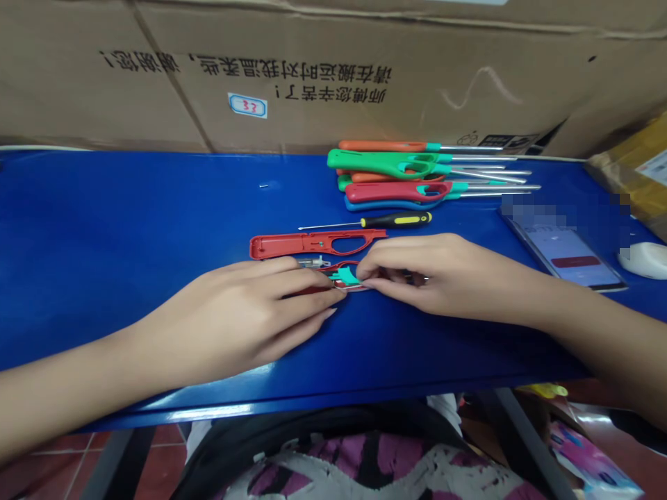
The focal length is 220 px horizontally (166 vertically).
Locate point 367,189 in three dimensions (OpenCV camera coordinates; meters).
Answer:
(0.040, -0.094, 0.262)

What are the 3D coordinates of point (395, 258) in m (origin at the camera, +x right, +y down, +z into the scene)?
(0.044, 0.008, 0.159)

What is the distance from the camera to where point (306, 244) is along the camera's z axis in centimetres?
24.4

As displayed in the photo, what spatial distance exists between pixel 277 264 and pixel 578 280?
1.037 ft

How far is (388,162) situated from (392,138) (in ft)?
0.320

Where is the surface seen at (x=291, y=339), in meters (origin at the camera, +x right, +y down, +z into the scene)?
(-0.030, 0.085, 0.159)

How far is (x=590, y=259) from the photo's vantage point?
0.860 ft

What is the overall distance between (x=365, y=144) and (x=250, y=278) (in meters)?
0.292

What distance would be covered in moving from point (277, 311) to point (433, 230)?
0.233m

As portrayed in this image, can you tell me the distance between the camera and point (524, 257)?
26.8cm

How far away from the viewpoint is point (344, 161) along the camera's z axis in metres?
0.261

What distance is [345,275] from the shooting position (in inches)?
8.60

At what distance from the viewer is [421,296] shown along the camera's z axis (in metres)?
0.170

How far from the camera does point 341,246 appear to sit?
0.249 metres

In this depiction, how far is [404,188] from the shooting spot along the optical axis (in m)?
0.270

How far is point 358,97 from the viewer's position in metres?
0.268

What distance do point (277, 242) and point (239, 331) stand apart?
0.460 ft
